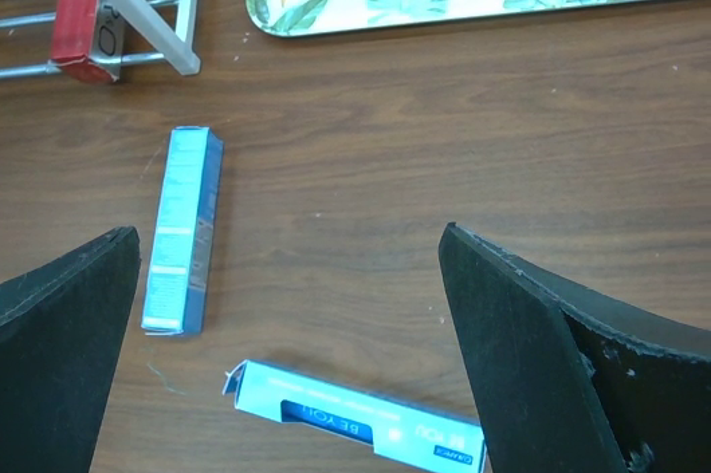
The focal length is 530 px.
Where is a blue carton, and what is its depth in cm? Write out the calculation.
Position in the image: (179, 267)
Endpoints: (170, 335), (196, 128)
Size in pixels = sqrt((196 - 170)**2 + (335 - 128)**2) = 209 px
Actual size ~ 16.0 cm
Distance from the camera = focal length * actual size / size in pixels = 530 * 16.0 / 209 = 40.6 cm
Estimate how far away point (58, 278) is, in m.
0.103
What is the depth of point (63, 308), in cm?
10.2
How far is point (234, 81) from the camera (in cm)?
47.5
